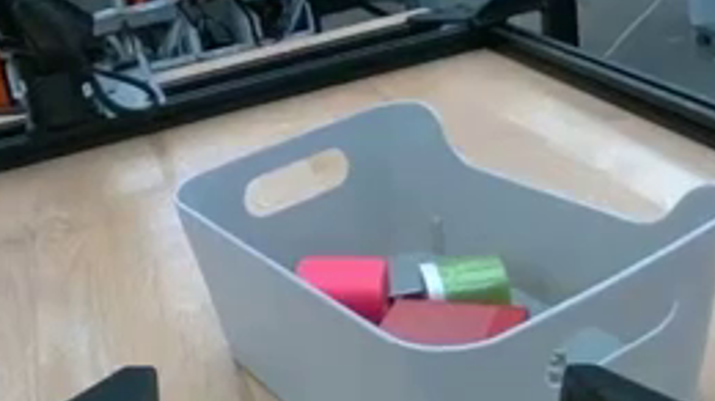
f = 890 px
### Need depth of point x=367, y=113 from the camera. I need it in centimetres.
43.8 cm

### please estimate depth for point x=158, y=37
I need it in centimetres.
241.9 cm

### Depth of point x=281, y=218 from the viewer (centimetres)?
42.4 cm

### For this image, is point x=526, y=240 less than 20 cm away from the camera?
no

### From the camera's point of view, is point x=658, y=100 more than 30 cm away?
yes

